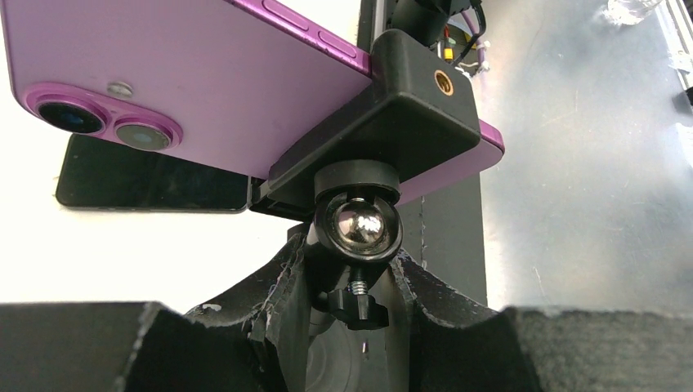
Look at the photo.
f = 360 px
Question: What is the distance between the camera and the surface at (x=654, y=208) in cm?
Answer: approx. 44.1 cm

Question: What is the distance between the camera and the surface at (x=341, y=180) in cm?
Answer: approx. 10.2 cm

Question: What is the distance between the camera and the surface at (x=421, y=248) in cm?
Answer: approx. 34.4 cm

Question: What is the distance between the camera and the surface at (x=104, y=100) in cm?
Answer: approx. 8.9 cm

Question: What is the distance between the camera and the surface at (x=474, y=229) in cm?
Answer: approx. 36.6 cm

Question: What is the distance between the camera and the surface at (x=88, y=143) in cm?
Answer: approx. 29.5 cm

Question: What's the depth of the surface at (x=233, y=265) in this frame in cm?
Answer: approx. 29.6 cm

